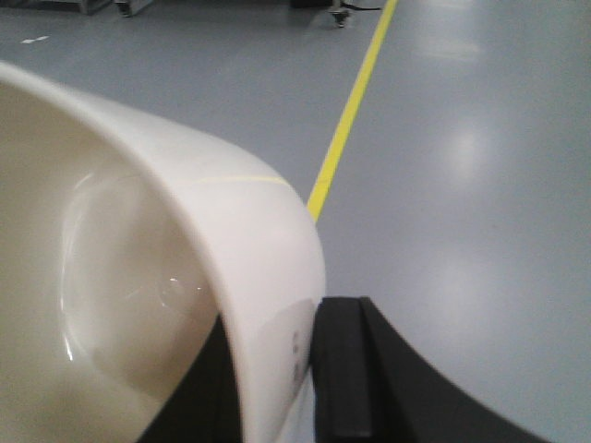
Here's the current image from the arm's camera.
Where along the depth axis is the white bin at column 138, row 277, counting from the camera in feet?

Approx. 0.5 feet

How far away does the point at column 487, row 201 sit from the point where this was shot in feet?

Approx. 5.1 feet

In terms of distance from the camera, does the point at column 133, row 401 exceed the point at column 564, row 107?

No

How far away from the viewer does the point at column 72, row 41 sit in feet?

Approx. 8.9 feet

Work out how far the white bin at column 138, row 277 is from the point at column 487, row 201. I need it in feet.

Approx. 5.1 feet

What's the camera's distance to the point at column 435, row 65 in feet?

Approx. 7.4 feet

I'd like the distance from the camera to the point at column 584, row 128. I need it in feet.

Approx. 6.0 feet

